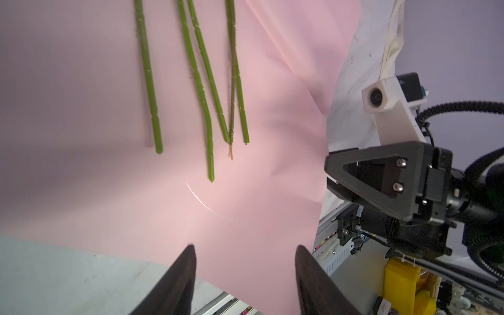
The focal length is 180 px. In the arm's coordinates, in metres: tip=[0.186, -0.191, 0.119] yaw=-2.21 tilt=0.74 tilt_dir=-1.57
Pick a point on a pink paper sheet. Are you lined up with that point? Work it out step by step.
Pink paper sheet: pixel (92, 193)
Spot straight below the gripper: (185, 206)
Offset right in the picture ≈ -0.070 m
Offset up in the picture ≈ 0.023 m
Picture right, in the arm's axes = (cos(yaw), sin(yaw)) = (cos(-2.21), sin(-2.21)) = (-0.597, -0.803)
Picture up, in the arm's axes = (-sin(yaw), cos(yaw)) = (0.803, -0.597)
Move = offset right × picture right + offset up × picture up = -0.070 × (-0.597, -0.803) + 0.023 × (0.803, -0.597) = (0.060, 0.042) m
New position = tip + move = (0.186, -0.191) + (0.060, 0.042) = (0.246, -0.149) m
Length of the move = √(0.060² + 0.042²) = 0.073 m
Lined up (within 0.02 m)? 0.073 ≥ 0.02, so no
